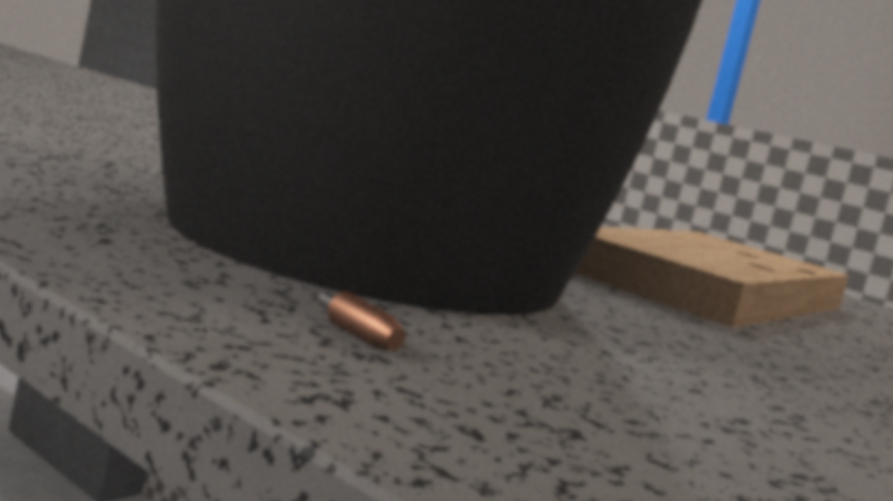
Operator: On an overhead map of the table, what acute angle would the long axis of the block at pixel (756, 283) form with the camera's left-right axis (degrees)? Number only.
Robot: 53
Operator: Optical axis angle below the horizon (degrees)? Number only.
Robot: 9
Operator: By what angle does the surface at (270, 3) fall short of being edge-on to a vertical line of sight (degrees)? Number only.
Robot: 10
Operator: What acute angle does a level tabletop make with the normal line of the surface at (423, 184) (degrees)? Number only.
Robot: 14
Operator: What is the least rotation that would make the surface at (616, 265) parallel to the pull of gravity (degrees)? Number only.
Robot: 0
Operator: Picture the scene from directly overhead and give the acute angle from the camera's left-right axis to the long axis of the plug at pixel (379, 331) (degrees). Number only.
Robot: 47
